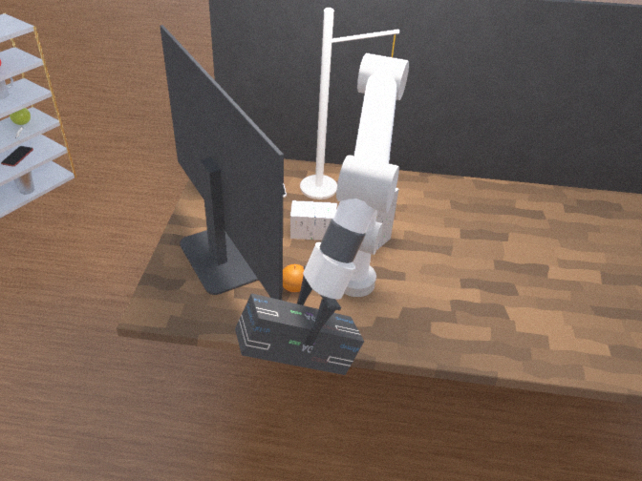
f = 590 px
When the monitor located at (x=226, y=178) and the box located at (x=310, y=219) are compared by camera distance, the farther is the box.
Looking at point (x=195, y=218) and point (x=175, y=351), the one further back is point (x=175, y=351).
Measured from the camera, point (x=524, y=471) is 6 feet away.
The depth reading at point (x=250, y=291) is 4 feet.
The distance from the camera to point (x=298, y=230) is 5 feet.
